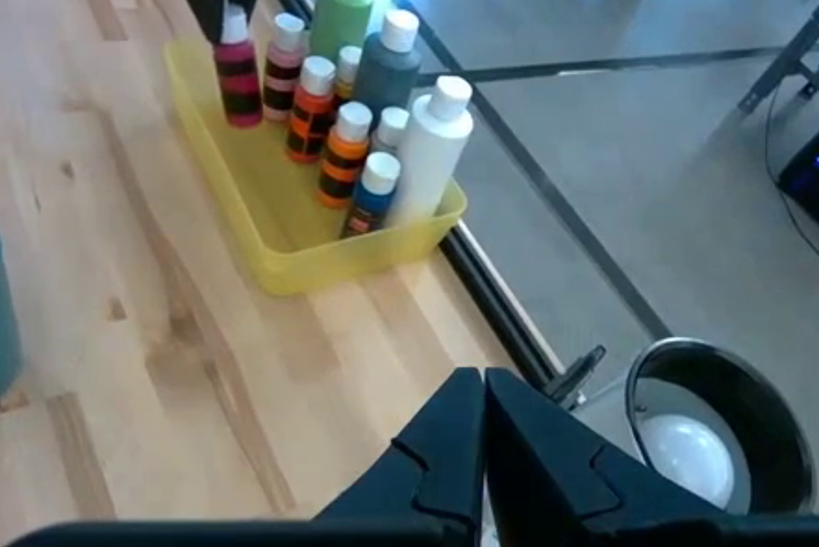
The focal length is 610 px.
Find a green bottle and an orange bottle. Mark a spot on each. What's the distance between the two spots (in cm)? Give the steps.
Green bottle: at (343, 2), depth ≈ 51.6 cm
Orange bottle: at (312, 117), depth ≈ 53.8 cm
Difference across the image ≈ 9.8 cm
Depth difference = 53.8 − 51.6 = 2.2 cm
Straight-line distance = √(difference across the image² + depth difference²) = √(9.8² + 2.2²) = 10.0 cm
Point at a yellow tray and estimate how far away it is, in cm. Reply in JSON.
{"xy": [286, 227], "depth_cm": 53.0}
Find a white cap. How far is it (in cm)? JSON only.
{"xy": [401, 23], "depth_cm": 47.0}
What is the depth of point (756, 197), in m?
2.42
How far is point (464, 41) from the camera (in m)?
2.41
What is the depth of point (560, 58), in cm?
257.1
